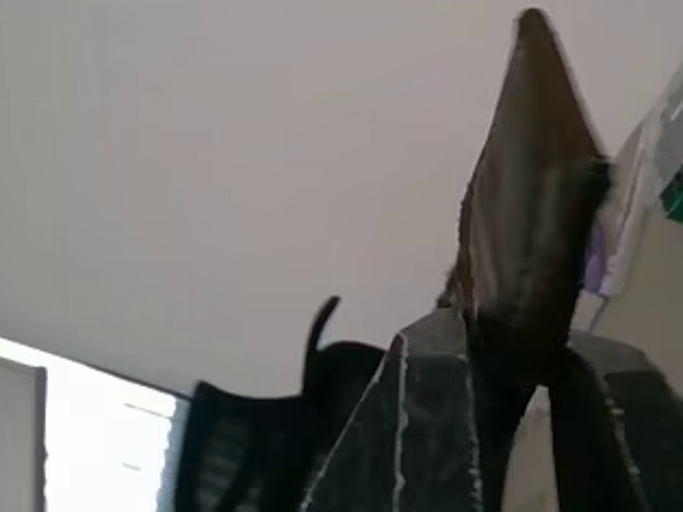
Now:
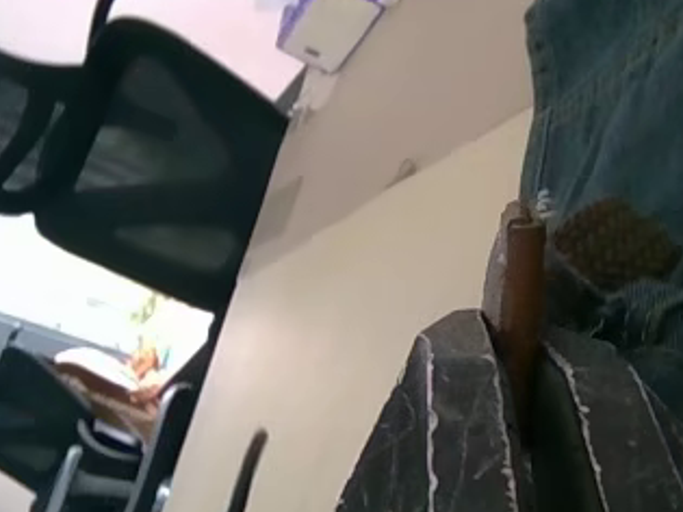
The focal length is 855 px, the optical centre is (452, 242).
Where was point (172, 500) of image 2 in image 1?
out of view
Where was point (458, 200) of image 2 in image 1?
out of view
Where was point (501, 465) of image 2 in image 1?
on the gripper
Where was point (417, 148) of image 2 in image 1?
out of view
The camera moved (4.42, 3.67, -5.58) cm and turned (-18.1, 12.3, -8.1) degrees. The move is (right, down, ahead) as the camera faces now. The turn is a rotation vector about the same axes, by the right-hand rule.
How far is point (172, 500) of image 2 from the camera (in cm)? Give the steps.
In image 1: out of view, so can't triangulate
Depth by eye: about 71.5 cm
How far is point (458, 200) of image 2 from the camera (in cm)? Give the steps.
In image 1: out of view, so can't triangulate
Depth by eye: about 44.5 cm
